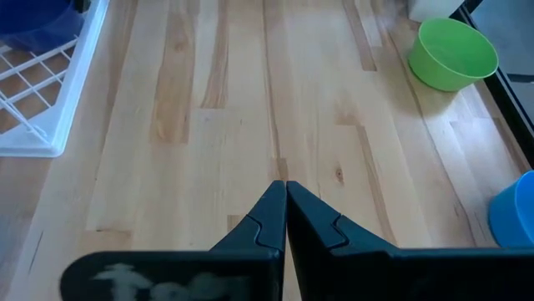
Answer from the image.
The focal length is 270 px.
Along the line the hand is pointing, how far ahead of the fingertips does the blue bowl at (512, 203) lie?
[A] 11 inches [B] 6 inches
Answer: B
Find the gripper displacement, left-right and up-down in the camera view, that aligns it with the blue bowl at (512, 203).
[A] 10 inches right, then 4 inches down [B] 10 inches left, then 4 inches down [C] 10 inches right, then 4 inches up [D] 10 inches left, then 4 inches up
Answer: A
